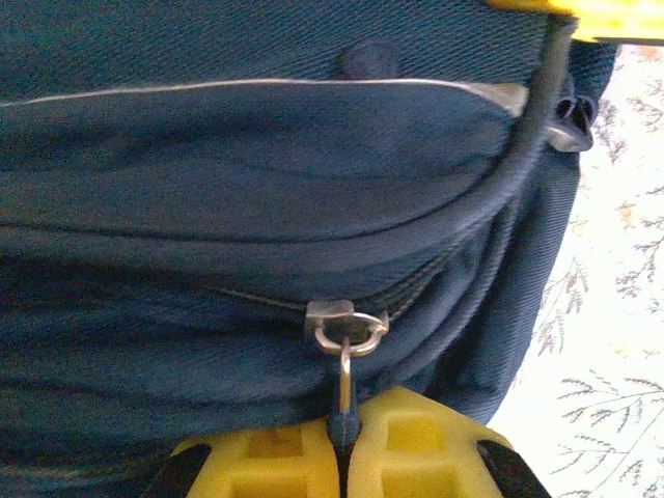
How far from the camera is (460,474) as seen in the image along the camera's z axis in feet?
0.186

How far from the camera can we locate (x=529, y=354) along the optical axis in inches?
9.32

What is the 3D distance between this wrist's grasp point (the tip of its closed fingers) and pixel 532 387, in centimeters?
18.4

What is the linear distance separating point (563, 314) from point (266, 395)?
234 mm

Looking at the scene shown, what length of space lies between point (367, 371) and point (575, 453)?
216mm

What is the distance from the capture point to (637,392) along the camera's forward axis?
0.781 feet

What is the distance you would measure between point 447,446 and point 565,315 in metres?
0.222

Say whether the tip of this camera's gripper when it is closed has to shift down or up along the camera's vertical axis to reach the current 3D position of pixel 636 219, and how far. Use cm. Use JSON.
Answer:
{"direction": "up", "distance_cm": 5.5}

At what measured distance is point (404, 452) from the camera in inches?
2.43

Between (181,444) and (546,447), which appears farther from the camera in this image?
(546,447)

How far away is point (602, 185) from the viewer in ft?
0.903

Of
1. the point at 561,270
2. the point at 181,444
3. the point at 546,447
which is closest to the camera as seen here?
the point at 181,444

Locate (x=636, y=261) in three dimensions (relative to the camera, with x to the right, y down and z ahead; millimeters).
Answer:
(197, 8, 262)

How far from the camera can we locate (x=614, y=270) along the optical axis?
259 mm

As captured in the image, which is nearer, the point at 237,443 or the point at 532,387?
the point at 237,443

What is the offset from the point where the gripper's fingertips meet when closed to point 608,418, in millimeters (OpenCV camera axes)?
(157, 64, 138)

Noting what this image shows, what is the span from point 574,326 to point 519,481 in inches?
8.96

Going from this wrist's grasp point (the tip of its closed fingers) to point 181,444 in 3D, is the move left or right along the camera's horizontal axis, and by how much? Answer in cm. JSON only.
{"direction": "left", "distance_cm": 2.7}

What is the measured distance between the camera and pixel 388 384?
0.261 feet

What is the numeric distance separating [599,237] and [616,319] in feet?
0.176

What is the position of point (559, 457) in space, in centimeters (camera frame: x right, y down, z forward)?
(12.5, 11.6, 22.3)

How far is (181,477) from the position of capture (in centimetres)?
5.6

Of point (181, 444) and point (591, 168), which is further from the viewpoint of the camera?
point (591, 168)

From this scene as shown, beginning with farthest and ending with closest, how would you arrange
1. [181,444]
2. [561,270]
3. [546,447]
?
1. [561,270]
2. [546,447]
3. [181,444]

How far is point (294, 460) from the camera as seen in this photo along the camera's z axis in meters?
0.061

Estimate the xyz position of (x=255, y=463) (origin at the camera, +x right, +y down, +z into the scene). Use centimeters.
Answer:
(-1.2, 3.2, 6.0)

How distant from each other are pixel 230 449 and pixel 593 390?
24.7cm
